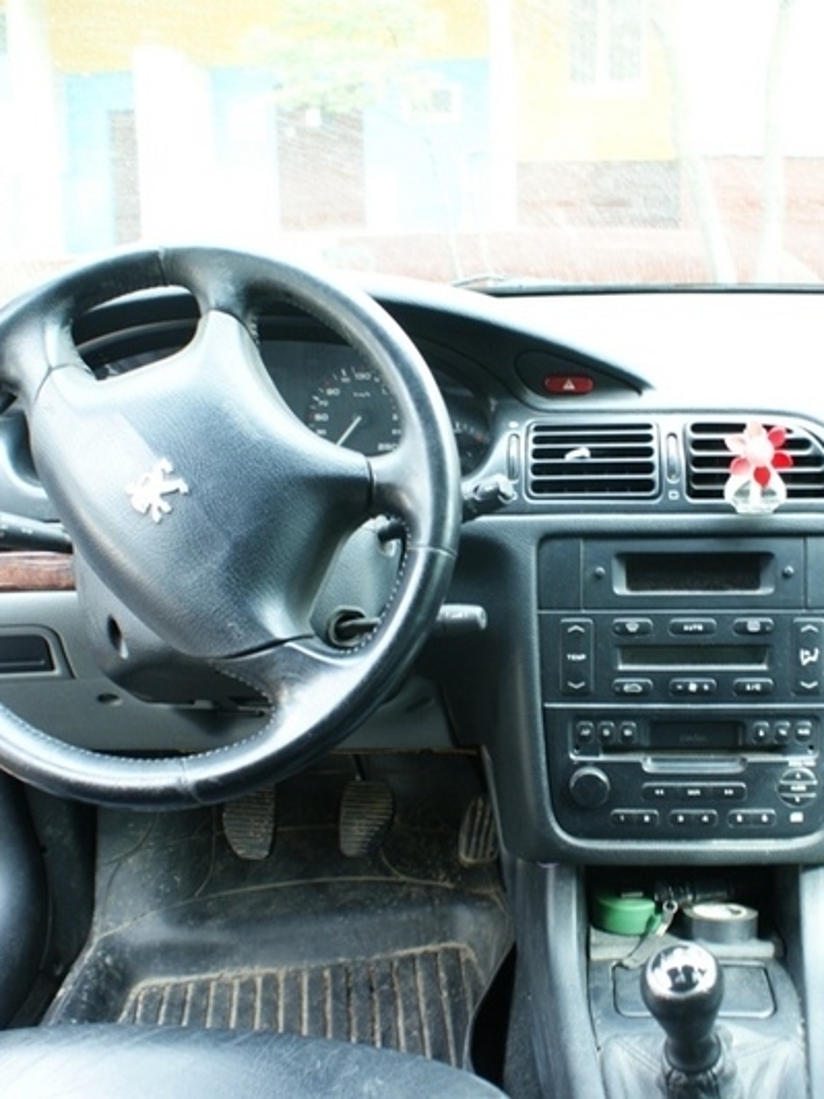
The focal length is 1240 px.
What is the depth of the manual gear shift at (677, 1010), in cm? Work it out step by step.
Endpoints: (681, 942), (680, 1098)
Real span ≈ 9.1 cm
Span in pixels = √((681 - 680)² + (1098 - 942)²) = 156 px
Depth = focal length · real span / span in pixels = 1240 · 9.1 / 156 = 72.3 cm
